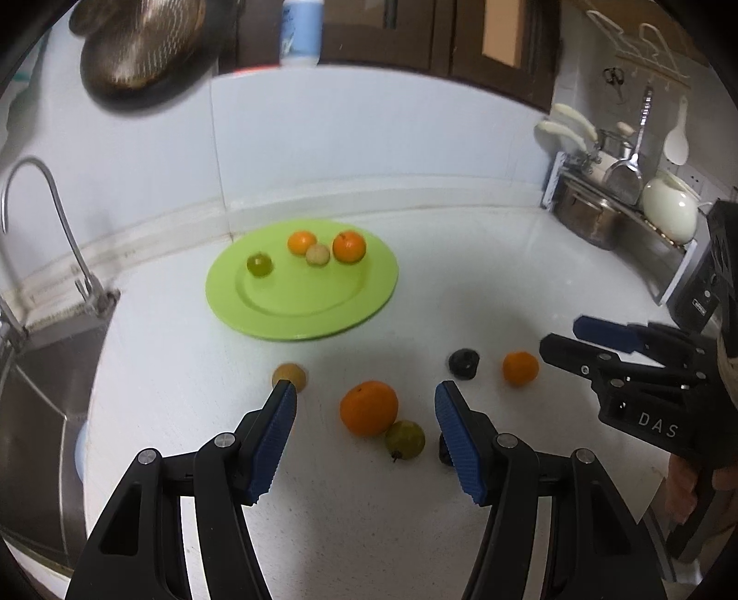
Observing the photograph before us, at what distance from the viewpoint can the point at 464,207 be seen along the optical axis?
520mm

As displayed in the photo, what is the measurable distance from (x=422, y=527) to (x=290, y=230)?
37.0cm

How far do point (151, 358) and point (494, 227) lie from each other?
0.55 meters

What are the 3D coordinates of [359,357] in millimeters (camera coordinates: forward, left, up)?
(248, 6, -38)

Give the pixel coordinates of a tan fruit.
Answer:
[290,375]

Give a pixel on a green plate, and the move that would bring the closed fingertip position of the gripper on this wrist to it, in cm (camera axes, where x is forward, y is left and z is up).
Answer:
(276, 314), offset (14.0, 8.8, 3.4)

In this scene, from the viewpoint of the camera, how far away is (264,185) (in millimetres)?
374

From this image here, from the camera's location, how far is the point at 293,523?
5.66 inches

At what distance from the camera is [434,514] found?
0.15m

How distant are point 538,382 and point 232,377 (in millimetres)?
283

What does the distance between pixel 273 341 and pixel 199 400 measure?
0.09 metres

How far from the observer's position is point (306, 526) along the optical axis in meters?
0.14

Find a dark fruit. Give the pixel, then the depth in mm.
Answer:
[463, 363], 222 mm

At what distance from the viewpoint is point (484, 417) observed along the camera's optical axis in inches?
3.40

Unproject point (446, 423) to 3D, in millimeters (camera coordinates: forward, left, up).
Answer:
(98, -30, -41)

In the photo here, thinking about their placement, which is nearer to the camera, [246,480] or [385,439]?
[246,480]

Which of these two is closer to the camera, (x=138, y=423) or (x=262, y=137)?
(x=138, y=423)

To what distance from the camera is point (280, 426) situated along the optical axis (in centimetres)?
9.3

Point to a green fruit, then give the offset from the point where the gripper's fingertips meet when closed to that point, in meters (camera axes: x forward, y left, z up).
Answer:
(405,438), offset (0.043, -0.026, -0.048)

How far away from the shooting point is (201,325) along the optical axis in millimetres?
263
